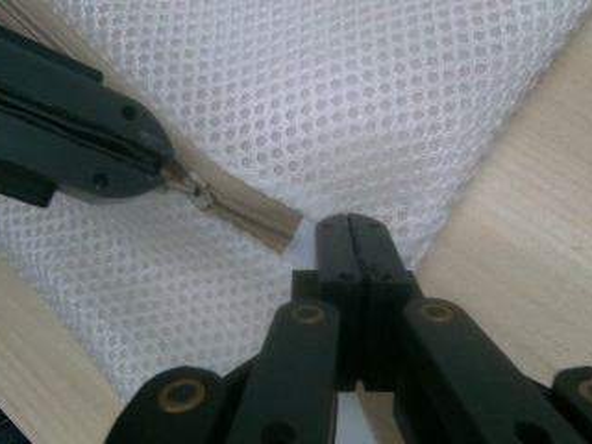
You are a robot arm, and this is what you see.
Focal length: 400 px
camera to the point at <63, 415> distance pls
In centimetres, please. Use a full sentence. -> The camera is separated from the point at <63, 415> by 12.7 centimetres.
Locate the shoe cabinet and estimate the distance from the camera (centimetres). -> I don't see the shoe cabinet anywhere in the frame.
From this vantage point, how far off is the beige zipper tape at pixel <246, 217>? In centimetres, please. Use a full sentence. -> The image puts the beige zipper tape at pixel <246, 217> at a depth of 11.3 centimetres.
